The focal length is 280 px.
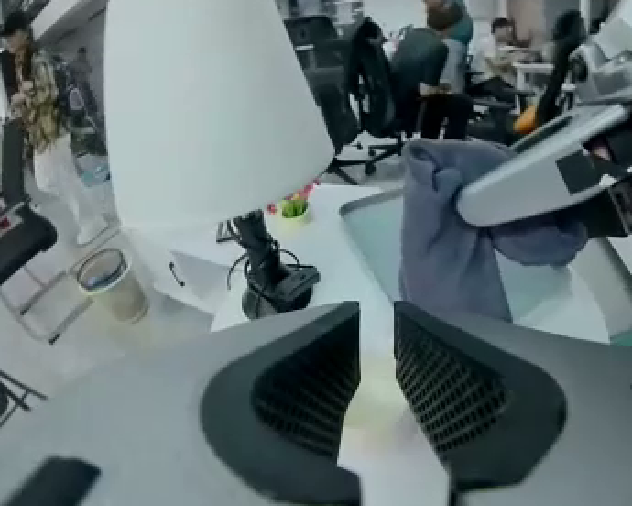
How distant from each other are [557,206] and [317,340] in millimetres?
122

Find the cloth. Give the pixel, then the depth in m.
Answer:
(451, 235), 0.156 m

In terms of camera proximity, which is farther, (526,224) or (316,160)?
(316,160)

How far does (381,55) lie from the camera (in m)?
1.401

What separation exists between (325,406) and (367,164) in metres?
2.043

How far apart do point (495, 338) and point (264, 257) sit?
0.944ft

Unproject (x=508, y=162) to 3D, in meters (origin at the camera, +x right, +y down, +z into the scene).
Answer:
(0.101, -0.043, 0.119)

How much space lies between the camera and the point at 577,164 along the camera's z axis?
86mm

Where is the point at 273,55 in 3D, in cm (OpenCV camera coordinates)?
(-3.6, -13.7, 16.7)

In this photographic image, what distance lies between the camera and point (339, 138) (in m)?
1.606

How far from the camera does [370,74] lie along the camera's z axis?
1.511m

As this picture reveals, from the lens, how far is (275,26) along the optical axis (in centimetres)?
16.6

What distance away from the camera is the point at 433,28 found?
1.226 meters

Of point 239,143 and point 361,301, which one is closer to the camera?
point 239,143

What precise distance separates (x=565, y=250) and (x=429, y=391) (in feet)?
0.393

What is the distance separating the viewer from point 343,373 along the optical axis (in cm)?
10.9

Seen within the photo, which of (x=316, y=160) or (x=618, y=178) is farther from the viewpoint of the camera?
(x=316, y=160)

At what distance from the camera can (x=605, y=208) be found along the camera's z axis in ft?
0.342
